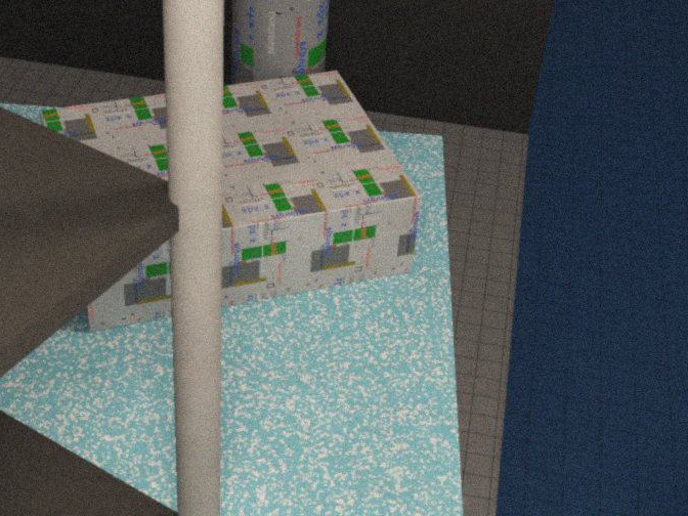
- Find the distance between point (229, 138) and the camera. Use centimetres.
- Roughly 75.7 centimeters
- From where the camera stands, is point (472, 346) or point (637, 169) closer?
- Point (472, 346)
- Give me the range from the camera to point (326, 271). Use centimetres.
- Roughly 73.7 centimeters
